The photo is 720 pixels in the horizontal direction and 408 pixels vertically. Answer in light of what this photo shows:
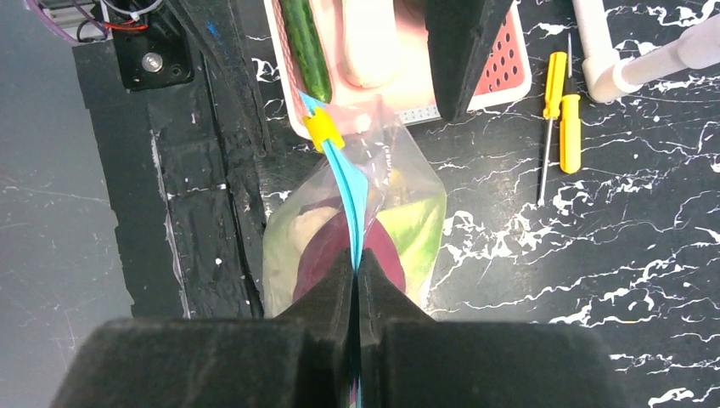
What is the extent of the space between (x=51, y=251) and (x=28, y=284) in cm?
4.0

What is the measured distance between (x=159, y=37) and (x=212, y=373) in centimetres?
43.6

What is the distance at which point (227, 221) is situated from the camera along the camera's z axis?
1.255ft

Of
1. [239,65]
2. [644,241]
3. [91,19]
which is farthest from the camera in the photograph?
[644,241]

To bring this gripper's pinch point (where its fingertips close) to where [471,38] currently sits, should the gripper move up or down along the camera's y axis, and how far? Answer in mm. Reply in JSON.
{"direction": "up", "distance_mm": 77}

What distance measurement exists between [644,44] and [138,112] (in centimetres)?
55.3

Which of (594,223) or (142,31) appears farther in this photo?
(594,223)

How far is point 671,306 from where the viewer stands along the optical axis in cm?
40.8

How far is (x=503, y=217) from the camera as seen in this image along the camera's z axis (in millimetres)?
396

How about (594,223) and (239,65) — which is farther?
(594,223)

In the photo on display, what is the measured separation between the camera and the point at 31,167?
367 mm

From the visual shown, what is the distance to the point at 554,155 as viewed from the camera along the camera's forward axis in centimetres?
40.0

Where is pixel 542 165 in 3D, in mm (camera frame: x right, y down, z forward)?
(198, -46, 398)

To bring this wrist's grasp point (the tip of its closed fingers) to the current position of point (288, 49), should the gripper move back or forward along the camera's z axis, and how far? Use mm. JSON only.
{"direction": "forward", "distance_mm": 199}

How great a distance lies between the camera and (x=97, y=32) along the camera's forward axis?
371 mm

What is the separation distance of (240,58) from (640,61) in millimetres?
380

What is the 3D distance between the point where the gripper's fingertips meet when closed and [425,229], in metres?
0.07

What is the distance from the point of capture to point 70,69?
14.56 inches

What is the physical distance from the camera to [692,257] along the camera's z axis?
409 millimetres

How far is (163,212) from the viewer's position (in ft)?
1.23

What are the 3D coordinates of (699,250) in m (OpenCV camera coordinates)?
(0.381, 0.048, 0.410)

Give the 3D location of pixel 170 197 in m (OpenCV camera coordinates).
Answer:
(-0.196, -0.010, 0.377)

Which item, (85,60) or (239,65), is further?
(85,60)

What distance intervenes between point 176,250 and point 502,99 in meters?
0.34

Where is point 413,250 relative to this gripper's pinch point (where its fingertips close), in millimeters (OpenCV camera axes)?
(31, 4, 54)

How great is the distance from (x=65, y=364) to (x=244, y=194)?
0.25m

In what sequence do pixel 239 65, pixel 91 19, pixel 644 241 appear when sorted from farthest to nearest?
pixel 644 241, pixel 91 19, pixel 239 65
